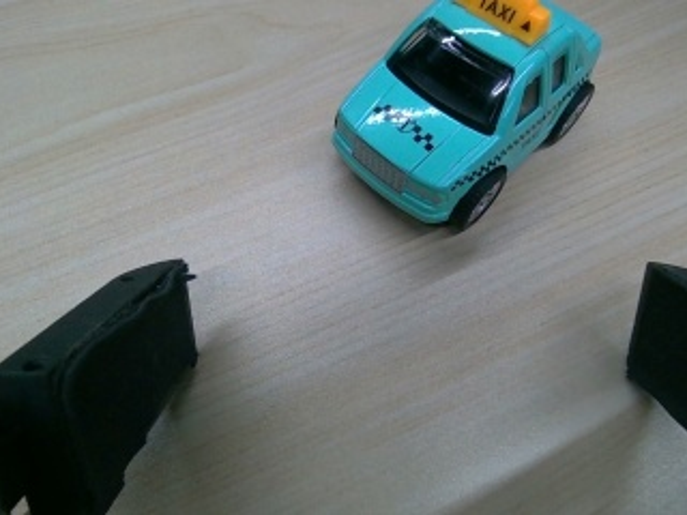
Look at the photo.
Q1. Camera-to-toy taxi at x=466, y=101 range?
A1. 0.100 m

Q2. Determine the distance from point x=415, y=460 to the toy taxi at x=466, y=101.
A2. 0.077 m

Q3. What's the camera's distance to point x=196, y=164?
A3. 0.127 m

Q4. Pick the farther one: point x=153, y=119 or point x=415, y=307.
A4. point x=153, y=119

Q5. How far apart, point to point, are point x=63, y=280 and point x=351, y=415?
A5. 0.075 m

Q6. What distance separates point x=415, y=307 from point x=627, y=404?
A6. 0.050 m

